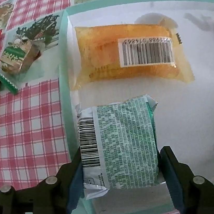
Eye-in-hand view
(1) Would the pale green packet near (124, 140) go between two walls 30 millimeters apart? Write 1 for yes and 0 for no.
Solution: 0
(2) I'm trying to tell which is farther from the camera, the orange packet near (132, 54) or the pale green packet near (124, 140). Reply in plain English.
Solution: The orange packet, I'd say.
